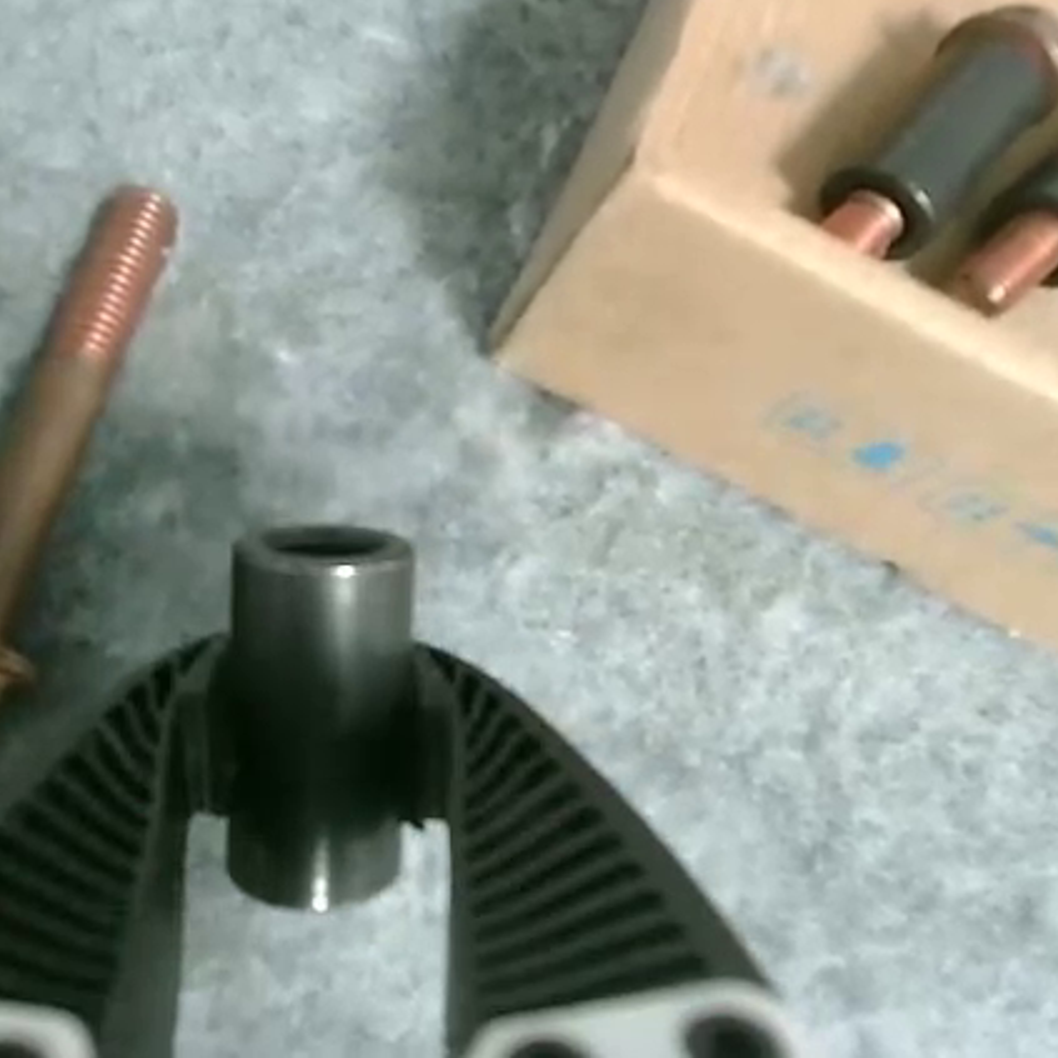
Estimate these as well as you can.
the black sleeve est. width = 0.020 m
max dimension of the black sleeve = 0.038 m
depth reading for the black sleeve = 0.109 m
